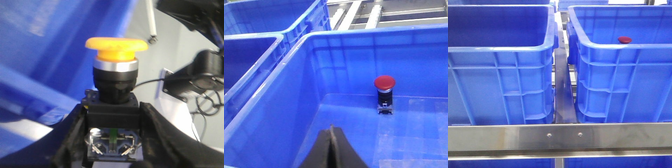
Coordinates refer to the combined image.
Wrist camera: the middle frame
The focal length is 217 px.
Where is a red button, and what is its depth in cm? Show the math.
Pixel: (384, 82)
Edges: (374, 82), (395, 82)
Size in the image = 395 - 374 = 21 px
Real size ~ 3.9 cm
Depth = focal length * real size / size in the image = 217 * 3.9 / 21 = 40.3 cm
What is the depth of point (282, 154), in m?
0.363
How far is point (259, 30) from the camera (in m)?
0.885
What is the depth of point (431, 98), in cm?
46.2
